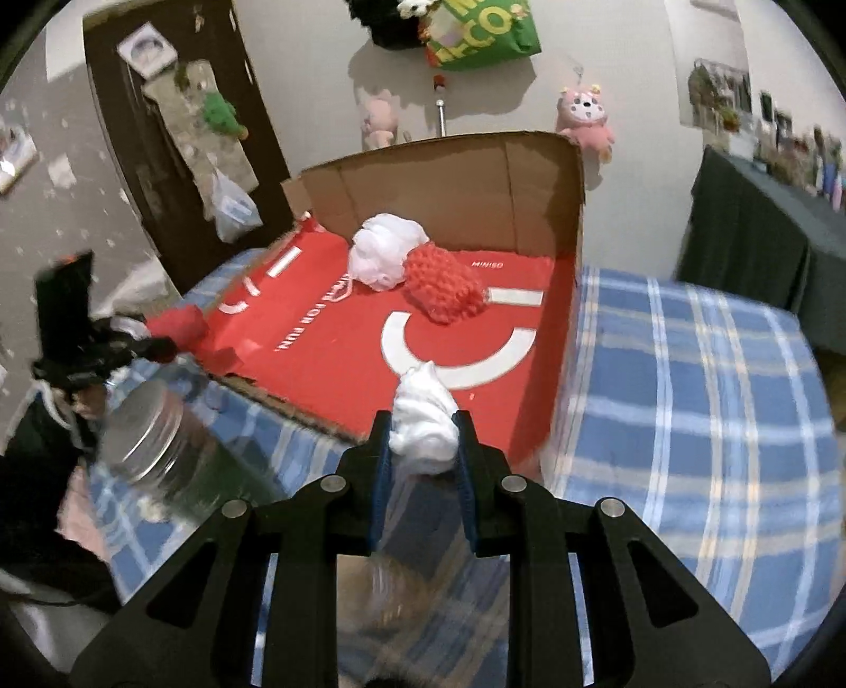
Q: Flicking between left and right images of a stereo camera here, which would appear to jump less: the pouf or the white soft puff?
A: the pouf
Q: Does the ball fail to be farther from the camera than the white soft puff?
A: no
